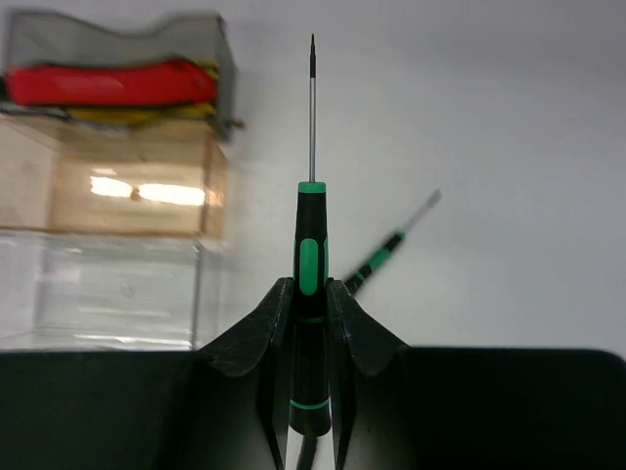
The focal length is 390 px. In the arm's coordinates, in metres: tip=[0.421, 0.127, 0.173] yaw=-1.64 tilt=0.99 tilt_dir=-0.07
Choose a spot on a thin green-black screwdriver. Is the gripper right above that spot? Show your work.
Thin green-black screwdriver: pixel (311, 235)
Going straight down, the gripper lands at: (309, 287)
Gap right in the image ≈ 0.001 m
Gap up in the image ≈ 0.018 m
Image right, in the arm's axes = (cos(yaw), sin(yaw)) = (cos(-1.64), sin(-1.64)) = (-0.069, -0.998)
Image up, in the arm's axes = (-sin(yaw), cos(yaw)) = (0.998, -0.069)
Move = gap right * image right + gap up * image up = 0.001 * (-0.069, -0.998) + 0.018 * (0.998, -0.069) = (0.018, -0.002) m
Goal = tip + move = (0.421, 0.127) + (0.018, -0.002) = (0.439, 0.125) m
Distance to move = sqrt(0.018^2 + (-0.002)^2) = 0.018 m
Lined up (within 0.02 m)? 0.018 < 0.02, so yes
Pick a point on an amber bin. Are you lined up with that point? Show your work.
Amber bin: pixel (127, 157)
Going straight down, the gripper lands at: (309, 287)
Gap right in the image ≈ -0.161 m
Gap up in the image ≈ 0.113 m
Image right, in the arm's axes = (cos(yaw), sin(yaw)) = (cos(-1.64), sin(-1.64)) = (-0.069, -0.998)
Image up, in the arm's axes = (-sin(yaw), cos(yaw)) = (0.998, -0.069)
Move = gap right * image right + gap up * image up = -0.161 * (-0.069, -0.998) + 0.113 * (0.998, -0.069) = (0.124, 0.153) m
Goal = tip + move = (0.421, 0.127) + (0.124, 0.153) = (0.545, 0.280) m
Distance to move = sqrt(0.124^2 + 0.153^2) = 0.197 m
Lined up (within 0.02 m)? 0.197 >= 0.02, so no
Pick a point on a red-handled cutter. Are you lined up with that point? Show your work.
Red-handled cutter: pixel (108, 83)
Going straight down, the gripper lands at: (309, 287)
Gap right in the image ≈ -0.153 m
Gap up in the image ≈ 0.153 m
Image right, in the arm's axes = (cos(yaw), sin(yaw)) = (cos(-1.64), sin(-1.64)) = (-0.069, -0.998)
Image up, in the arm's axes = (-sin(yaw), cos(yaw)) = (0.998, -0.069)
Move = gap right * image right + gap up * image up = -0.153 * (-0.069, -0.998) + 0.153 * (0.998, -0.069) = (0.163, 0.142) m
Goal = tip + move = (0.421, 0.127) + (0.163, 0.142) = (0.584, 0.269) m
Distance to move = sqrt(0.163^2 + 0.142^2) = 0.216 m
Lined up (within 0.02 m)? 0.216 >= 0.02, so no
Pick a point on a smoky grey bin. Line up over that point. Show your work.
Smoky grey bin: pixel (210, 44)
Going straight down, the gripper lands at: (309, 287)
Gap right in the image ≈ -0.077 m
Gap up in the image ≈ 0.185 m
Image right, in the arm's axes = (cos(yaw), sin(yaw)) = (cos(-1.64), sin(-1.64)) = (-0.069, -0.998)
Image up, in the arm's axes = (-sin(yaw), cos(yaw)) = (0.998, -0.069)
Move = gap right * image right + gap up * image up = -0.077 * (-0.069, -0.998) + 0.185 * (0.998, -0.069) = (0.190, 0.064) m
Goal = tip + move = (0.421, 0.127) + (0.190, 0.064) = (0.611, 0.191) m
Distance to move = sqrt(0.190^2 + 0.064^2) = 0.200 m
Lined up before moving (within 0.02 m)? 0.200 >= 0.02, so no
